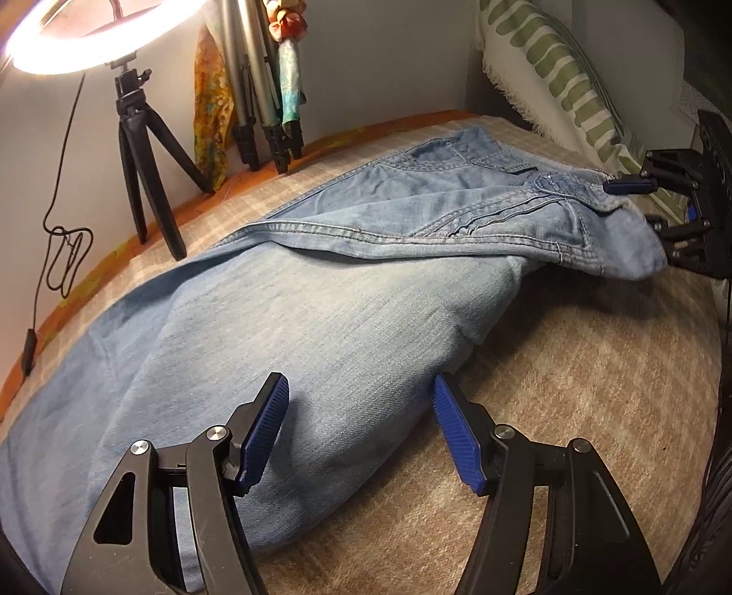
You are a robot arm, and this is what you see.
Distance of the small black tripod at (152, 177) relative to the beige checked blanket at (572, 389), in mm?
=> approx. 349 millimeters
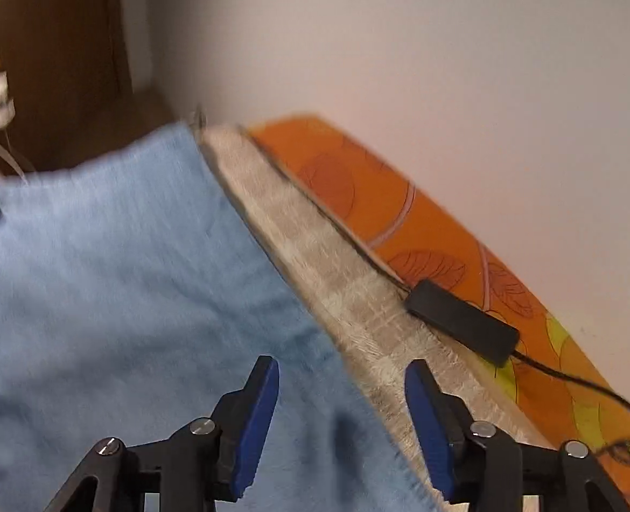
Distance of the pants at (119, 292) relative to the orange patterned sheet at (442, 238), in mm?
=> approx. 226 millimeters
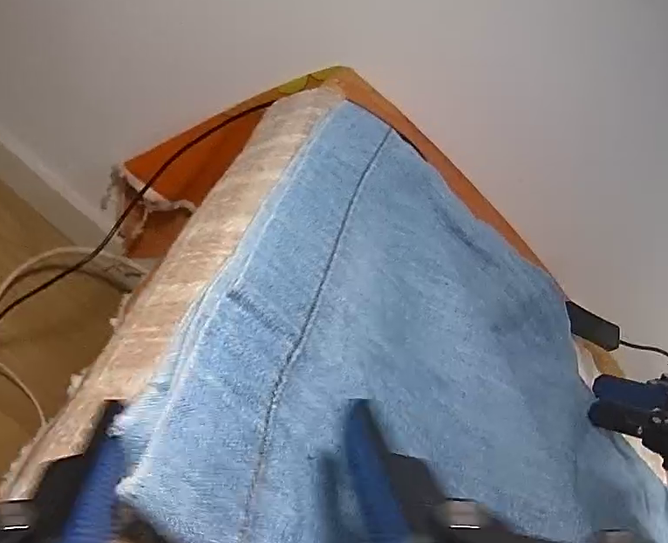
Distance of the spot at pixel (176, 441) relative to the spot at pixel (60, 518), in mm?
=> approx. 38 millimeters
